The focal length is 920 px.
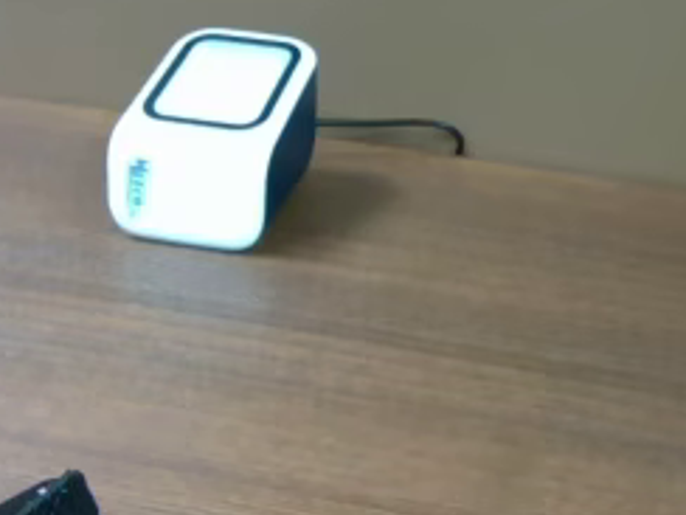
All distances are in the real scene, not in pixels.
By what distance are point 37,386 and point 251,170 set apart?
0.147 metres

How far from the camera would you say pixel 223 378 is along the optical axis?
0.425 m

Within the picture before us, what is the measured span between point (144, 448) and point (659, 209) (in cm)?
34.5

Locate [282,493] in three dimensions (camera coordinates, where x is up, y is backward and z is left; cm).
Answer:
(-8.8, -36.0, 2.0)

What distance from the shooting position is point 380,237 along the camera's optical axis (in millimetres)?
534

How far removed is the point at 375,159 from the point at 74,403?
282mm

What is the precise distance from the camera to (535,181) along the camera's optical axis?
59.7cm

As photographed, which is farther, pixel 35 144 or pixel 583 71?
pixel 35 144

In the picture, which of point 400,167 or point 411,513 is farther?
point 400,167

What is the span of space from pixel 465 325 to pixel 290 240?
0.412 feet

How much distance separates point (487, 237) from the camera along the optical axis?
0.532m

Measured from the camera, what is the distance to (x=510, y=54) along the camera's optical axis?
592 millimetres

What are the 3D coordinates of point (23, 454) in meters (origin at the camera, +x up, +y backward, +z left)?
(-0.074, -0.387, 0.118)

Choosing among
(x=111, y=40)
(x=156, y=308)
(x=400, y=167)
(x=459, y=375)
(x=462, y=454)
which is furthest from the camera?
(x=111, y=40)

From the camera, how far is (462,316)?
461mm

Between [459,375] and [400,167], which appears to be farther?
[400,167]

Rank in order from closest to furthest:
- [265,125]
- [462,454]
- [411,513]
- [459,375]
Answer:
[411,513] → [462,454] → [459,375] → [265,125]

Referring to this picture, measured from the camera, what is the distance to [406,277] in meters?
0.495

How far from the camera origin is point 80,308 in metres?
0.477

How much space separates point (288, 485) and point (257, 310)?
12.5 centimetres

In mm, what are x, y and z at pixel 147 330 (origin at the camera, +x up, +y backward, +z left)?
(-33, -458, 87)

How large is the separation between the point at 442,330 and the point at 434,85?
0.752ft

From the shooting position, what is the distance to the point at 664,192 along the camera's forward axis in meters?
0.584
